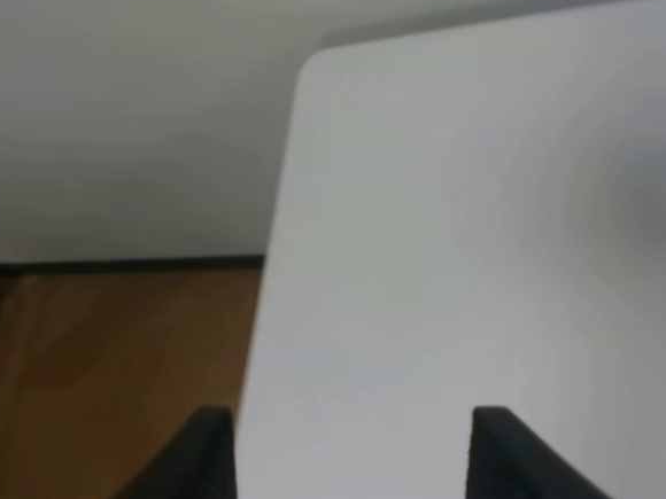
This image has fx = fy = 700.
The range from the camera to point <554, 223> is 52.0 cm.
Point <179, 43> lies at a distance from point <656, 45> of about 51.8 cm.
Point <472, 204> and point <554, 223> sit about 6.5 cm from each other.
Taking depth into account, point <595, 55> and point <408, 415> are 30.7 cm apart.
